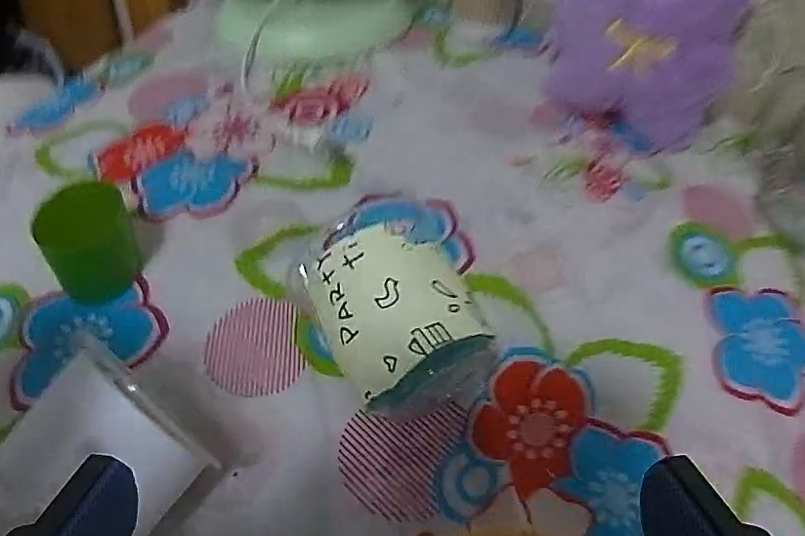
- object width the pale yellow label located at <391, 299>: 0.06 meters.
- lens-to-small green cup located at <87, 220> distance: 0.29 meters.
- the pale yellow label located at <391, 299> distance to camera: 0.22 meters.
